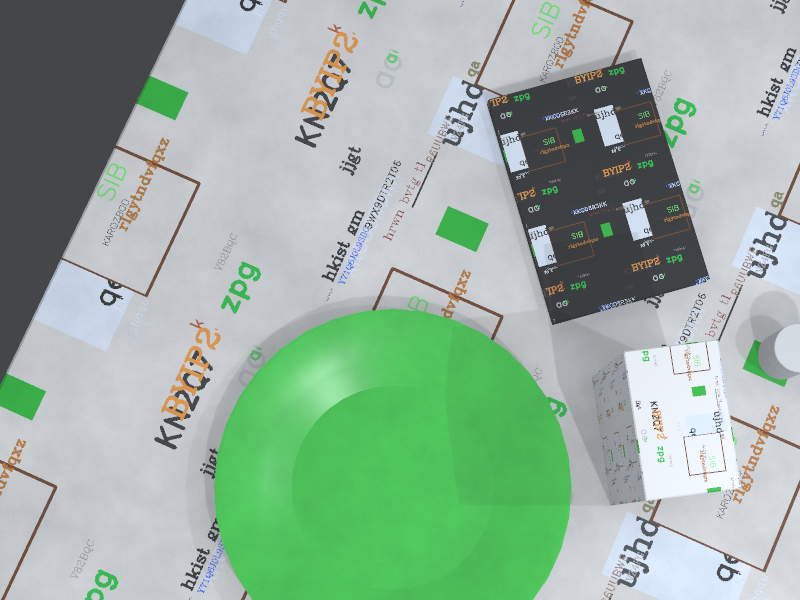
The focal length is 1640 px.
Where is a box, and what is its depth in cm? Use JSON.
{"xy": [666, 423], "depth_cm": 102.3}
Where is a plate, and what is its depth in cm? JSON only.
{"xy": [392, 467], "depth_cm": 118.8}
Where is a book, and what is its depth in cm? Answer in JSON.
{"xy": [597, 191], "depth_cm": 120.5}
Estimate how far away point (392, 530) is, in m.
1.182
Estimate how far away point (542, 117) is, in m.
1.213
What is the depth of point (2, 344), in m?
2.104
